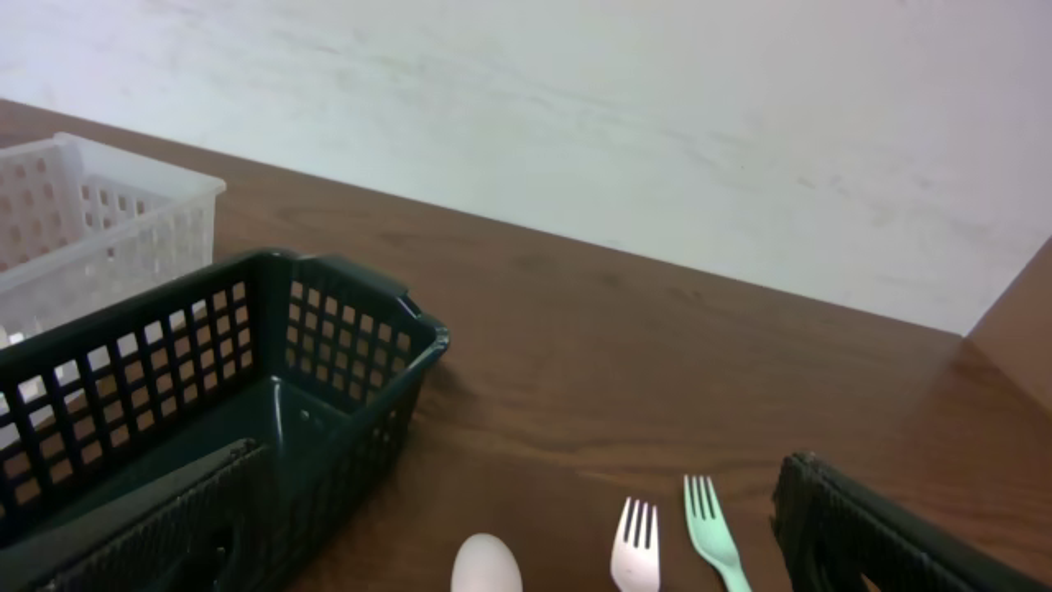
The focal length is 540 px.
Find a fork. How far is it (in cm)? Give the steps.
Position in the image: (633, 558)
Opposite edges: (615, 544), (658, 544)
Apparent size = 658 - 615 = 43 px
True size ≈ 2.4 cm
Depth = focal length · true size / apparent size = 540 · 2.4 / 43 = 30.1 cm
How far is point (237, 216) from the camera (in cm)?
49.0
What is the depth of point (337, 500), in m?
0.23
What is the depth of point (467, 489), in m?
0.30
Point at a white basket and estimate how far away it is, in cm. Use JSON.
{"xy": [78, 262], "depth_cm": 26.2}
